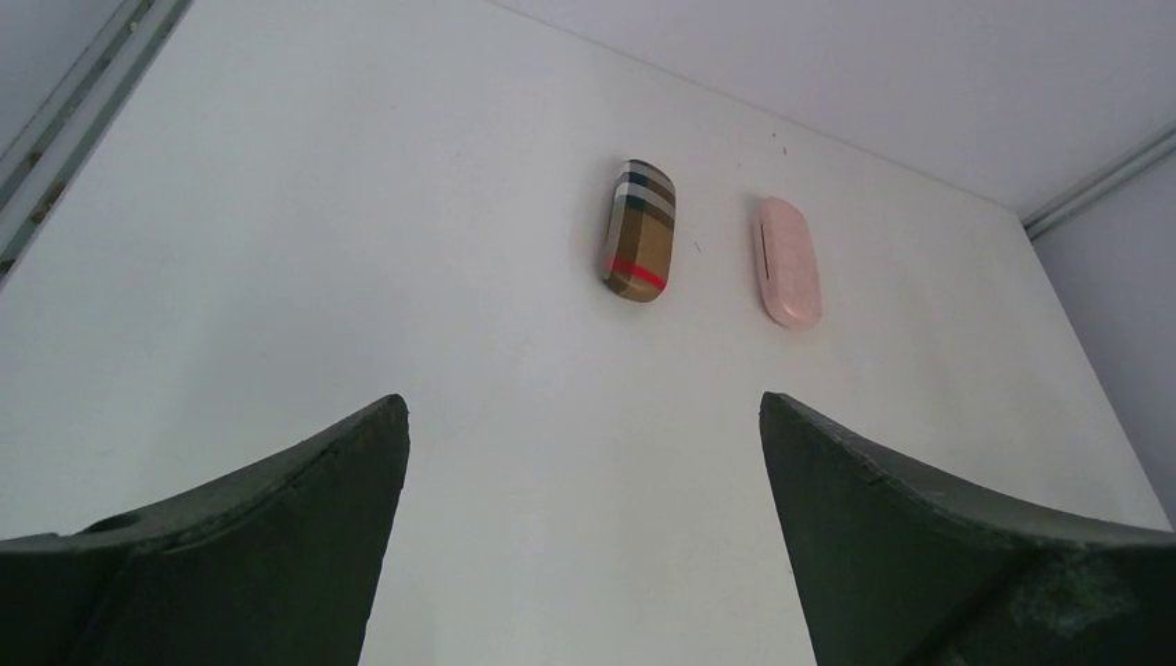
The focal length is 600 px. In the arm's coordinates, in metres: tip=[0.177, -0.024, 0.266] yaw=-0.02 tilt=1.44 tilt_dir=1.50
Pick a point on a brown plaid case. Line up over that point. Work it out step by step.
Brown plaid case: at (638, 243)
Going straight down, the gripper lands at: (425, 579)
Error right in the picture ≈ 0.135 m
Error up in the picture ≈ 0.273 m
Picture right, in the arm's axes = (cos(yaw), sin(yaw)) = (cos(-0.02), sin(-0.02)) = (1.000, -0.020)
Picture up, in the arm's axes = (-sin(yaw), cos(yaw)) = (0.020, 1.000)
Move = error right × picture right + error up × picture up = 0.135 × (1.000, -0.020) + 0.273 × (0.020, 1.000) = (0.140, 0.270) m
Target = tip + move = (0.177, -0.024) + (0.140, 0.270) = (0.317, 0.246) m
Length of the move = √(0.140² + 0.270²) = 0.304 m
Lined up before the move (within 0.02 m)? 0.304 ≥ 0.02, so no
